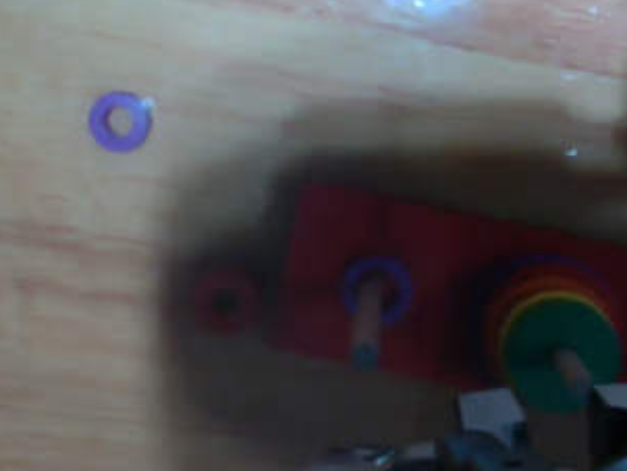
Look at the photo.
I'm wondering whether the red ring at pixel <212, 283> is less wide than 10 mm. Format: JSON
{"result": false}
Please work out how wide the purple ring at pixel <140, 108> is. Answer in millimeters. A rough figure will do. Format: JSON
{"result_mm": 20}
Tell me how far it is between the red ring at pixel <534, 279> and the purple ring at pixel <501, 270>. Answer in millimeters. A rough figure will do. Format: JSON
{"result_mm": 22}
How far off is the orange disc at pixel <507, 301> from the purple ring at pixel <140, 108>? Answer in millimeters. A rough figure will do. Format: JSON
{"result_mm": 135}
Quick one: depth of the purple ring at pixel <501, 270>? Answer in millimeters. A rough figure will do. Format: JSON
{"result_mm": 321}
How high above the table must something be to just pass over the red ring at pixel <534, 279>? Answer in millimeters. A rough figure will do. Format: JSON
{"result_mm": 35}
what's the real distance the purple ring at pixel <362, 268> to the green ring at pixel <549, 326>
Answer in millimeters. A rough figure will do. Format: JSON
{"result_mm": 68}
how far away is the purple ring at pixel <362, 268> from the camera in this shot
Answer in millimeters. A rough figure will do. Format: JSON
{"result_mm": 317}
